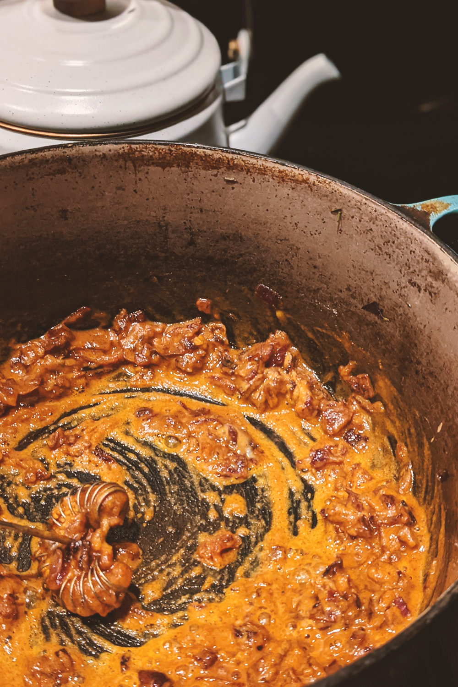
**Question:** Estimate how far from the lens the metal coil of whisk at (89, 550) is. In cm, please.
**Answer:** 49.5 cm

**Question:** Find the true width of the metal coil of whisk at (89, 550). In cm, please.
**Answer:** 5.1 cm

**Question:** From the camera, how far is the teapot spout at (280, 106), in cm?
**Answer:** 62.7 cm

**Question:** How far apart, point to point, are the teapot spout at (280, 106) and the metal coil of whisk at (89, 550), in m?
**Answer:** 0.312 m

